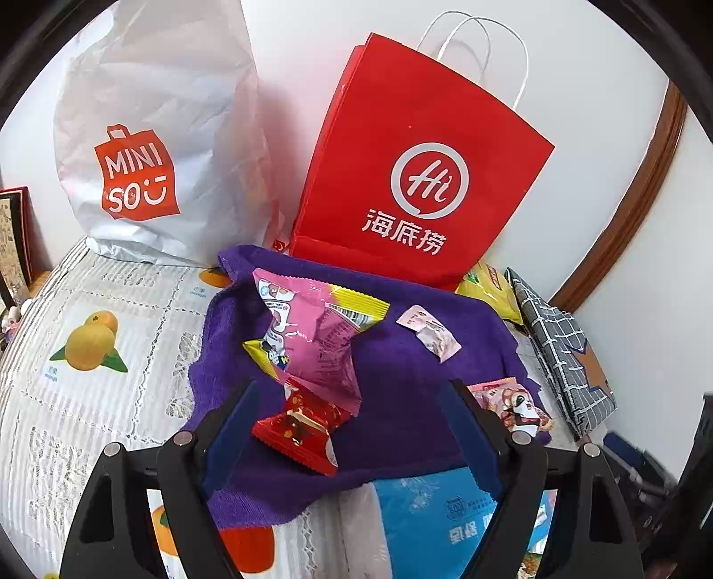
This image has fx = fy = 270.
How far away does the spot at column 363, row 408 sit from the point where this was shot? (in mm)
216 mm

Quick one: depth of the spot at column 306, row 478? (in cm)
13.0 cm

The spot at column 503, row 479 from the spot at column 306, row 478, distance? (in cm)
11.0 cm

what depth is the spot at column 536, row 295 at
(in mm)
543 mm

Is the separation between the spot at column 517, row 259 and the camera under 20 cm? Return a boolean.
False

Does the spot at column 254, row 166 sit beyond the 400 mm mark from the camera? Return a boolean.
False

